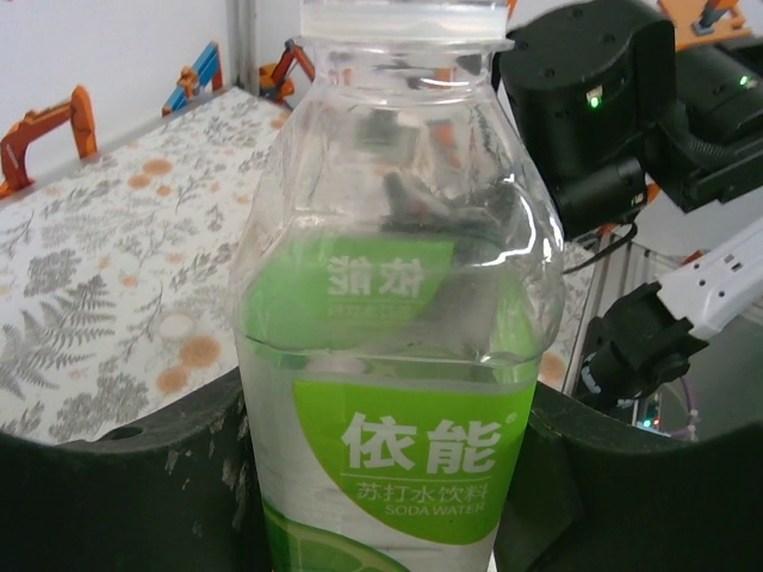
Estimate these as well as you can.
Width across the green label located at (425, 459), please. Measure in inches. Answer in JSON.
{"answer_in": 1.4}
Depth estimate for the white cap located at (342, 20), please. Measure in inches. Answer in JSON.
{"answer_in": 2.9}
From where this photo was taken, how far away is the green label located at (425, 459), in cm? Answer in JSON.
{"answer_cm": 8.2}
